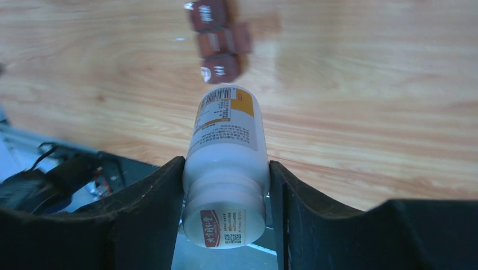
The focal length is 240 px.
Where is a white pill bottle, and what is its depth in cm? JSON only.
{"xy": [226, 177], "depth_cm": 11.4}
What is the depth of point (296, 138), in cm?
29.3
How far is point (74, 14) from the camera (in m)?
0.337
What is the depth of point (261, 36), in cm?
25.2
